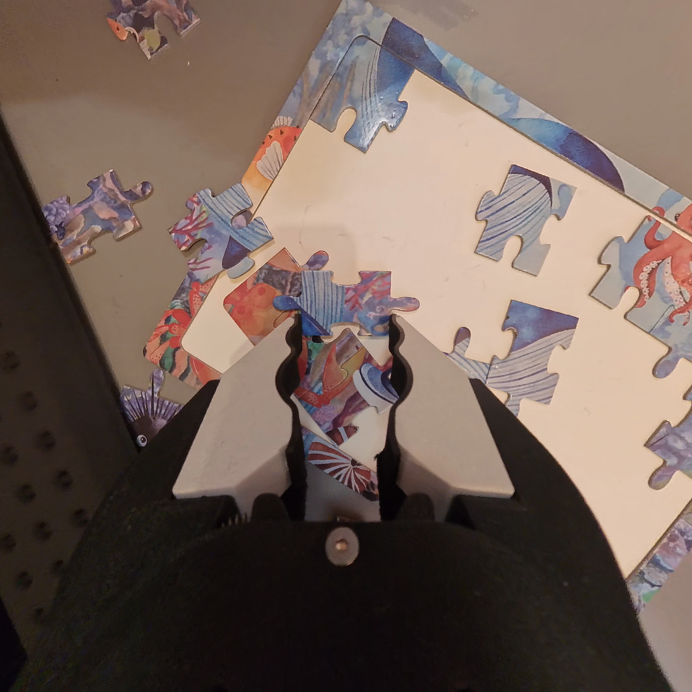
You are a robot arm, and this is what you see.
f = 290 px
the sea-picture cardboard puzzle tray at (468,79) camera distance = 14.6 cm.
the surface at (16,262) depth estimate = 14.6 cm.
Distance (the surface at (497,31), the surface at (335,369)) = 18.7 cm.
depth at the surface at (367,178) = 15.1 cm.
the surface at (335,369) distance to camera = 15.8 cm.
